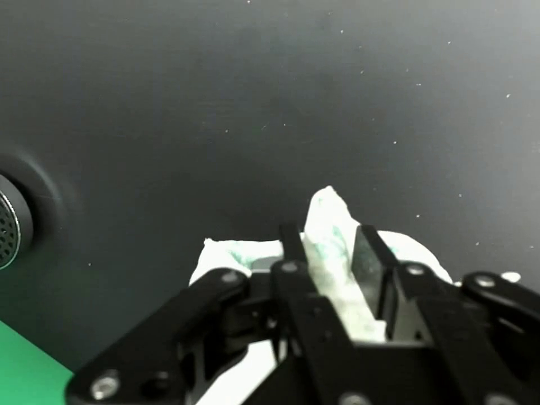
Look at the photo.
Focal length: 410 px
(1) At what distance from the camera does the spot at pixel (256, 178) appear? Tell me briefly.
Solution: 12.6 inches or so.
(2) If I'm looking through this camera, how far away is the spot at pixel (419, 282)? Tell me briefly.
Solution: Estimated at 4.8 inches.
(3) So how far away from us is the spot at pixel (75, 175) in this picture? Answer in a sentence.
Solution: It's 13.6 inches away.
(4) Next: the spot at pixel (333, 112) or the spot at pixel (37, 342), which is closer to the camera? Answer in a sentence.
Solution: It's the spot at pixel (333, 112).
